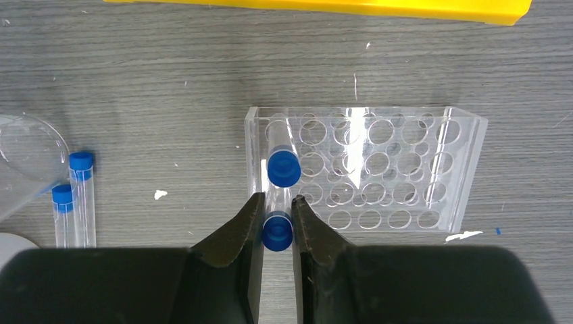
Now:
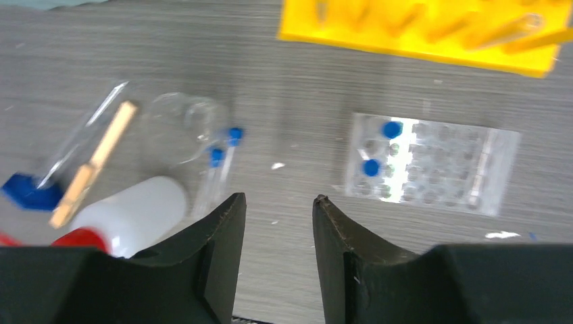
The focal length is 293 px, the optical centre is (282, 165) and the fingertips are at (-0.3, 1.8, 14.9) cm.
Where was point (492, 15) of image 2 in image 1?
out of view
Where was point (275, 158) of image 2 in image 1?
[153, 185]
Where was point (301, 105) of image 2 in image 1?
[170, 106]
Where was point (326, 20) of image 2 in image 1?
out of view
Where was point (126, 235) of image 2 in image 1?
out of view
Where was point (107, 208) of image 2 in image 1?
out of view
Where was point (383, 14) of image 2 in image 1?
out of view
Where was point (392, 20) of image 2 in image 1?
out of view
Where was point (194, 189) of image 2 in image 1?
[49, 241]
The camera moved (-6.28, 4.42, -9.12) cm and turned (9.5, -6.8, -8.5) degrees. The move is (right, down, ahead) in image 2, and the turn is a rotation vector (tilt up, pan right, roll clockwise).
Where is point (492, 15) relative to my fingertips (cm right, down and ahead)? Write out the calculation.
Same point in image 1: out of view, so can't triangulate
Depth ≈ 23.9 cm
Right of the camera ≈ 17.4 cm
Down from the camera ≈ -12.4 cm
From the fingertips = (right, down, depth) - fingertips = (17.4, -12.4, 23.9) - (-0.3, 1.8, 14.9) = (17.7, -14.2, 9.0) cm
Is that point where the fingertips would close? no
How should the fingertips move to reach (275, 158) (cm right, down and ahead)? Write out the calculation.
Same point in image 1: (153, 185)
Lens distortion: small
Without the rotation = (153, 185) rotated by (-9.5, 6.8, 8.5) degrees = (185, 216)
Shift in x = 185 - 275 = -90 px
Pixels from centre = 185 - 282 = -97 px
Depth = (focal length * move right - pixels from centre * move ahead) / shift = (293 * (-6.28) - (-97) * (-9.12)) / (-90) = (-1840.04 - 884.64) / (-90) = -2724.68 / (-90) = 30.3 cm
Right of the camera = (x - centre x) * depth / focal length = (275 - 282) * 30.3 / 293 = -0.7 cm
Down from the camera = (y - centre y) * depth / focal length = (158 - 165) * 30.3 / 293 = -0.7 cm
From the fingertips = (right, down, depth) - fingertips = (-0.7, -0.7, 30.3) - (-0.3, 1.8, 14.9) = (-0.4, -2.5, 15.4) cm
Is that point where the fingertips would close? no
